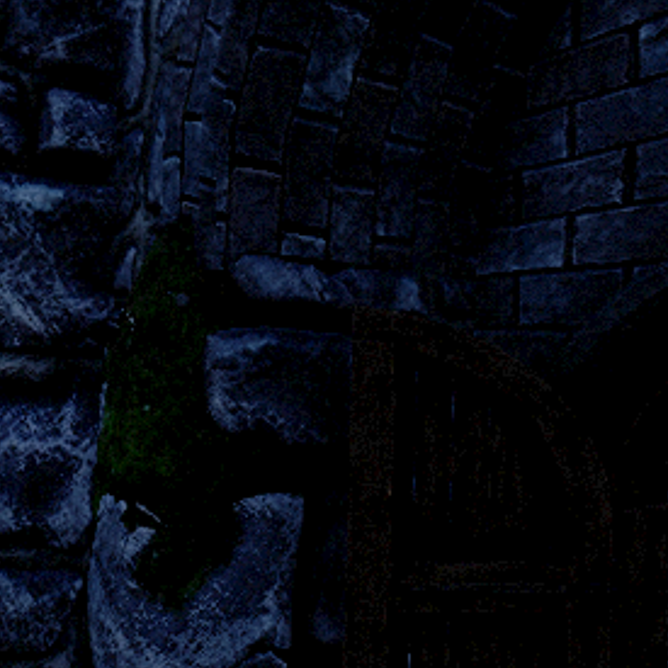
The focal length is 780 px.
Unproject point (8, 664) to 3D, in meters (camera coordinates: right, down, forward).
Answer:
(-1.04, 1.10, 2.81)

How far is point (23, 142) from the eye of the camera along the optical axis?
10.4 ft

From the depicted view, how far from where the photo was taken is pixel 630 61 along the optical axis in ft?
7.58

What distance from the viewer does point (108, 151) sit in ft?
10.1

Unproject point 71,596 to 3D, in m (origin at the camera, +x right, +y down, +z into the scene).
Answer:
(-0.84, 0.88, 2.81)

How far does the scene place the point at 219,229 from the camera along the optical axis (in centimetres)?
230

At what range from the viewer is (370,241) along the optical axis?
8.47ft

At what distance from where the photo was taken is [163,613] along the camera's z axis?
2233mm

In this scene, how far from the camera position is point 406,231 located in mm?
2658

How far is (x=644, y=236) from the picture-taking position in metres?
2.24

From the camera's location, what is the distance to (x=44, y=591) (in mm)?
2807

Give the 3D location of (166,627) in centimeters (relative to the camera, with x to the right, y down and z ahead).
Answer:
(-43, 80, 224)
